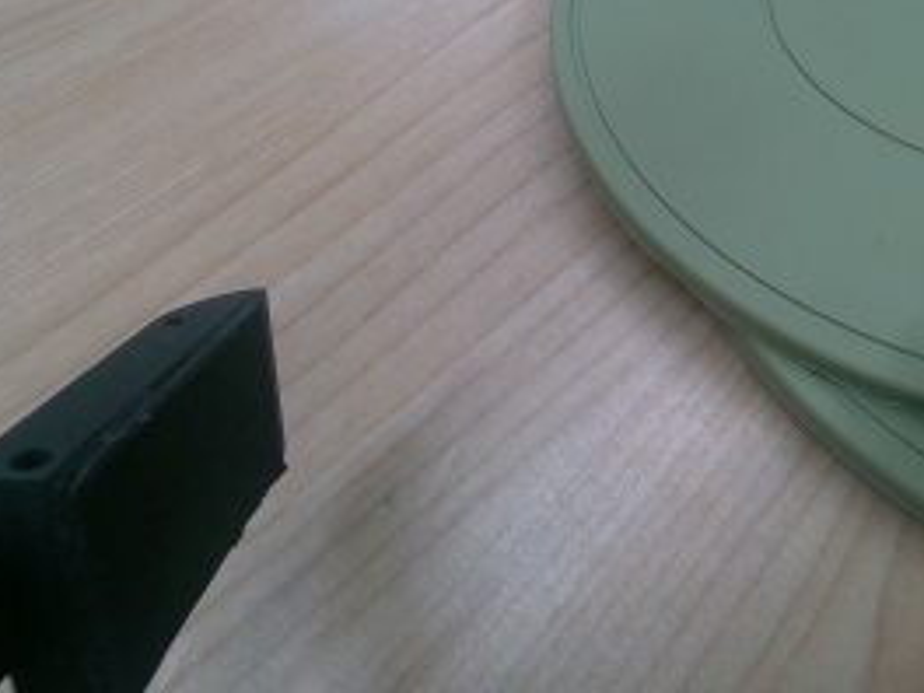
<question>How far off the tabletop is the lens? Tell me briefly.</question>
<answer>The camera is at 11.0 centimeters.</answer>
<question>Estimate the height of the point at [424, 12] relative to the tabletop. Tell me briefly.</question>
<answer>Its height is 0.0 centimeters.</answer>
